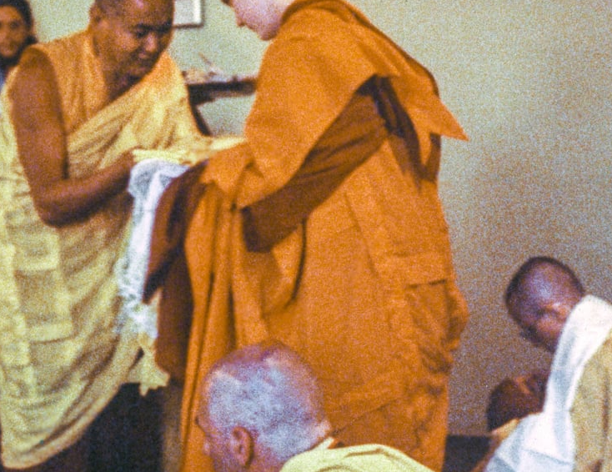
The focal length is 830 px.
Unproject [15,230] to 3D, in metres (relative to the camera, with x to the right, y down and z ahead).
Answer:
(-0.83, -0.02, 2.35)

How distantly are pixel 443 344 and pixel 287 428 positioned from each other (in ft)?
2.63

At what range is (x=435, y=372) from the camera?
196cm

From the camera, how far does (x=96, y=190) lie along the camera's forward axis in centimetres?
224

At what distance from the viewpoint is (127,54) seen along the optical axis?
2.33 meters

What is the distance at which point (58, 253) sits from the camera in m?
2.34

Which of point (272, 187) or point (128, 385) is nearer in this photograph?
point (272, 187)

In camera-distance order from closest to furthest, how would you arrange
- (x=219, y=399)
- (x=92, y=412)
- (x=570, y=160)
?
(x=219, y=399)
(x=92, y=412)
(x=570, y=160)

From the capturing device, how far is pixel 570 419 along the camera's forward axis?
1880mm

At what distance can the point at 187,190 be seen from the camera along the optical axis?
6.54 ft

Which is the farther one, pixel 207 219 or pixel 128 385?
pixel 128 385

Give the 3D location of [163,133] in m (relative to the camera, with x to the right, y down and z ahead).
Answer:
(-0.43, -0.31, 2.48)

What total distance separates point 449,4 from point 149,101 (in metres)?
1.62

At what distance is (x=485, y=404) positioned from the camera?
3623 millimetres

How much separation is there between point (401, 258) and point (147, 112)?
3.25 ft

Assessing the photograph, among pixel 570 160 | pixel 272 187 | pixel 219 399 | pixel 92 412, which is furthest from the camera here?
pixel 570 160

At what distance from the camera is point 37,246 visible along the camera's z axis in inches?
92.2

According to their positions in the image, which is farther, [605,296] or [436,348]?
[605,296]

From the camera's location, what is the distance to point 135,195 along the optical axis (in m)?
2.17

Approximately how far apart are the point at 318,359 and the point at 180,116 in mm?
998

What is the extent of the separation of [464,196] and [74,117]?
1.86 meters

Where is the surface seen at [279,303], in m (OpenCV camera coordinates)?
(-0.06, 0.15, 1.91)

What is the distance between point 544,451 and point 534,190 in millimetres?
1850
